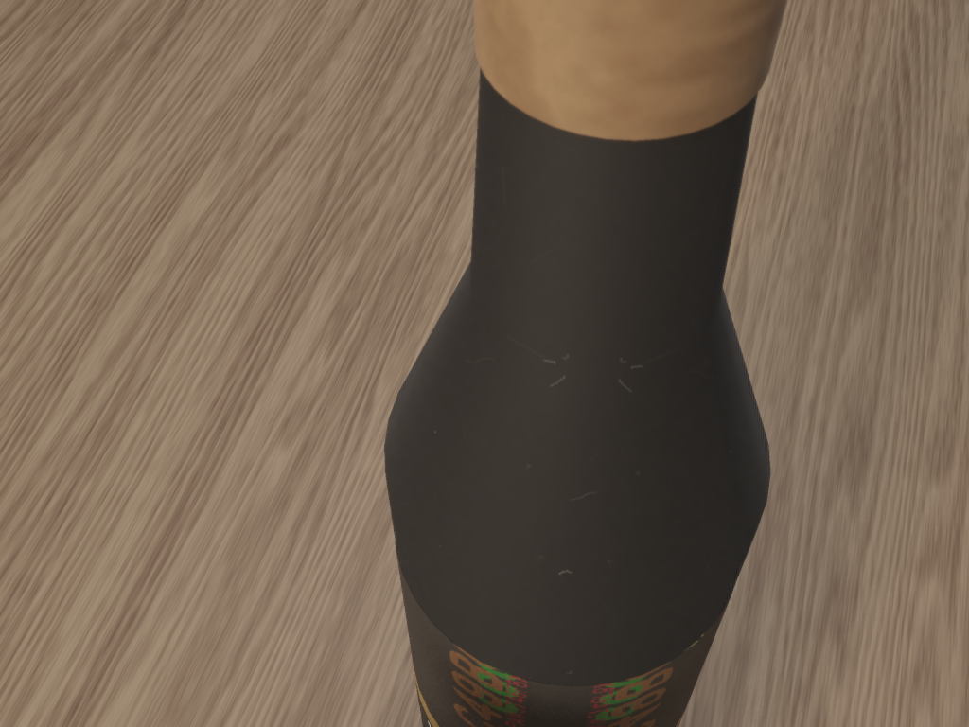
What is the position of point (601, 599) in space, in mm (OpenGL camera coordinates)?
(16, -32, -153)

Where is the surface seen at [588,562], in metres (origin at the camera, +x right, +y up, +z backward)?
(0.014, -0.027, -0.149)

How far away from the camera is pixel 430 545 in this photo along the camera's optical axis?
0.160 meters

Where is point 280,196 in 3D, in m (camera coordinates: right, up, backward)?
(-0.074, 0.060, -0.400)

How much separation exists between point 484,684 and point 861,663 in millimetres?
152

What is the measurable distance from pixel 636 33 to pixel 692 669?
0.425 feet

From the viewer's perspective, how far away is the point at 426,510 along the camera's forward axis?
0.158 m

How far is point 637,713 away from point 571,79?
12.6 cm

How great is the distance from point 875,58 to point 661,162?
1.249ft

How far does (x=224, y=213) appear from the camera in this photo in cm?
39.5

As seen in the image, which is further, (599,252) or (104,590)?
(104,590)

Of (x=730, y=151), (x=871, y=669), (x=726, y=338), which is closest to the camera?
(x=730, y=151)

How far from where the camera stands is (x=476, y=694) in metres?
0.189

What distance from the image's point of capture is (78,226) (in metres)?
0.392

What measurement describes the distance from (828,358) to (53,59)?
1.057ft

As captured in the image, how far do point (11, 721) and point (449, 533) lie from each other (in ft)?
0.619

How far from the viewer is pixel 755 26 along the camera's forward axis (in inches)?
3.85

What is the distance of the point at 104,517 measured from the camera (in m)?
0.322

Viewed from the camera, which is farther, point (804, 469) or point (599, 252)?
point (804, 469)

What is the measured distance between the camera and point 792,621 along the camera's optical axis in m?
0.302

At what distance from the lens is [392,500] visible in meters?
0.167

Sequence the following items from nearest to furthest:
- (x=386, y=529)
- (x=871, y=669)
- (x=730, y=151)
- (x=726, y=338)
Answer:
(x=730, y=151) < (x=726, y=338) < (x=871, y=669) < (x=386, y=529)
